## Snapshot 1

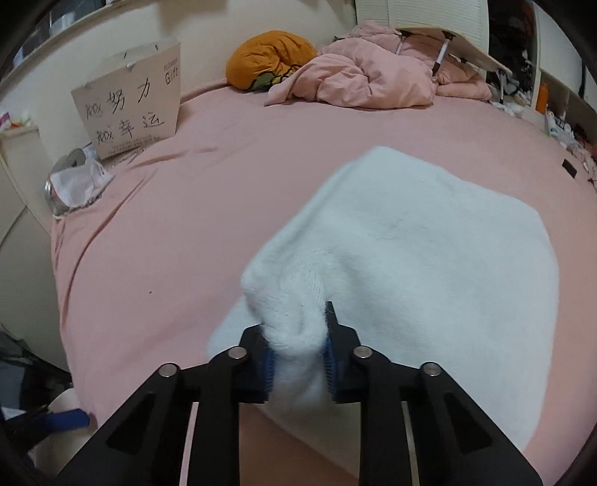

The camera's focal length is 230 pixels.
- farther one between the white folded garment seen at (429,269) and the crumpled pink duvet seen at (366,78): The crumpled pink duvet
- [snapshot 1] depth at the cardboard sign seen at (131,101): 36 cm
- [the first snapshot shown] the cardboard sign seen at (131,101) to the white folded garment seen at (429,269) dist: 66 cm
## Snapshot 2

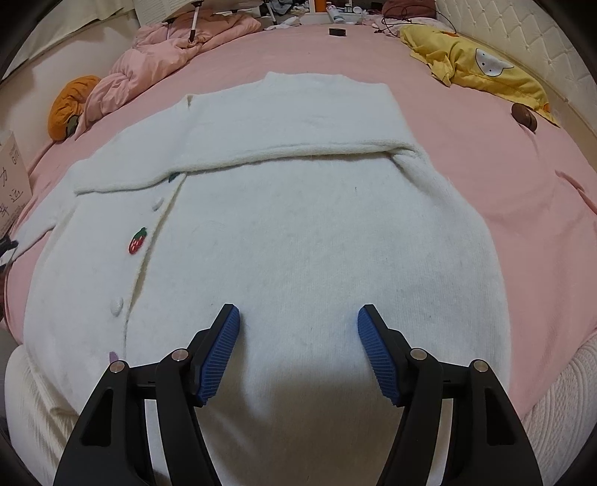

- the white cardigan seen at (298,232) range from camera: 14 cm
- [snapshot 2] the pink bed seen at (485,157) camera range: 18 cm
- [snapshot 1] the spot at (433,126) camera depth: 41 cm
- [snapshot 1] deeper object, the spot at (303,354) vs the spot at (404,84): The spot at (404,84)
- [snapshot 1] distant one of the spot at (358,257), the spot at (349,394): The spot at (358,257)
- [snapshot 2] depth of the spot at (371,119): 19 cm
